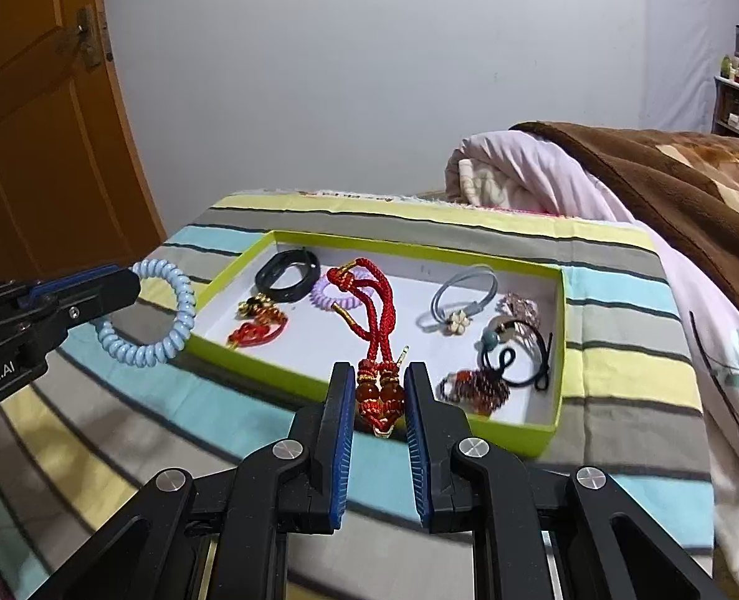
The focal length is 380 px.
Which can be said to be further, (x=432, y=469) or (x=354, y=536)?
(x=354, y=536)

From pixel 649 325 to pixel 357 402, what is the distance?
0.267 m

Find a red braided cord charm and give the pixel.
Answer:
(372, 322)

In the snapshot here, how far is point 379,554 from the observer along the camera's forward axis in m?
0.168

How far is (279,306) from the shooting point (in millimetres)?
326

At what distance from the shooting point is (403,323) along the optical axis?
0.298 metres

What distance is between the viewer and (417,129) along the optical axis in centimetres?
126.5

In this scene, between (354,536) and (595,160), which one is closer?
(354,536)

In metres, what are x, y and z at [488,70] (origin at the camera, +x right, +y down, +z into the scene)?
(0.424, -0.814, 1.146)

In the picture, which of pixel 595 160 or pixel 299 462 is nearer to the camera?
pixel 299 462

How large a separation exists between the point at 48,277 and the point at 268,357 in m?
1.408

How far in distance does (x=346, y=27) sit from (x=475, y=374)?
120.6 cm

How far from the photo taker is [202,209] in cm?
133.2

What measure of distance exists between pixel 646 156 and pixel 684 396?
0.520m

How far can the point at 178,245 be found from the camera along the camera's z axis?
44.3 centimetres

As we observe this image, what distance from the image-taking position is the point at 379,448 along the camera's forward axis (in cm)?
21.9

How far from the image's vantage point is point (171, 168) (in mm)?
1214

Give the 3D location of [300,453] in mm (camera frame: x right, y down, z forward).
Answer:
(-15, 33, 76)
